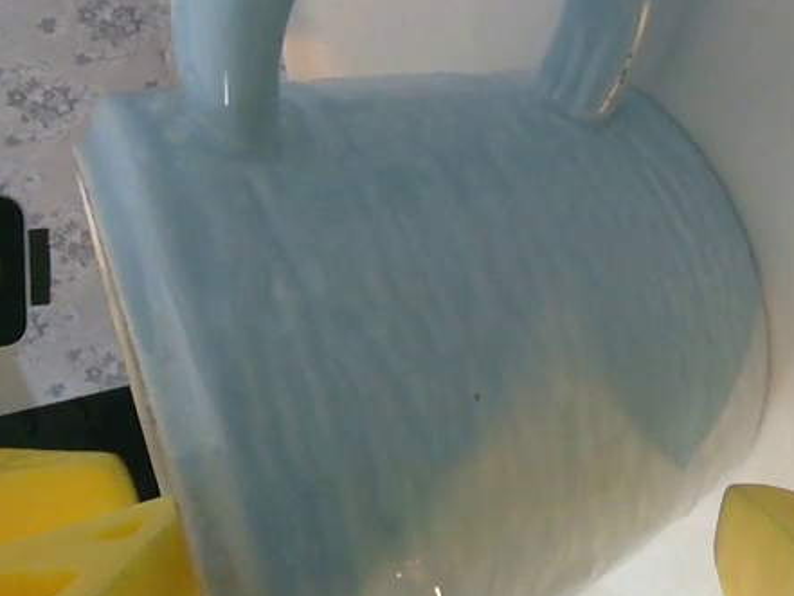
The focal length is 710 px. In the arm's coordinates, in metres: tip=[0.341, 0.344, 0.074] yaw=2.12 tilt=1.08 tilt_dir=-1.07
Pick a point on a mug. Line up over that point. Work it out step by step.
Mug: pixel (442, 366)
Spot straight below the gripper: (731, 414)
Error right in the picture: about 0.005 m (as if seen from straight overhead; perspective puts the point's pixel left of the landing spot)
Error up in the picture: about 0.029 m
Picture right, in the arm's axes = (cos(yaw), sin(yaw)) = (cos(2.12), sin(2.12)) = (-0.522, 0.853)
Picture up, in the arm's axes = (-sin(yaw), cos(yaw)) = (-0.853, -0.522)
Move = error right * picture right + error up * picture up = 0.005 * (-0.522, 0.853) + 0.029 * (-0.853, -0.522) = (-0.027, -0.011) m
Goal = tip + move = (0.341, 0.344) + (-0.027, -0.011) = (0.314, 0.333) m
Distance to move = sqrt((-0.027)^2 + (-0.011)^2) = 0.029 m
Lined up before the move (within 0.02 m)? 0.029 >= 0.02, so no
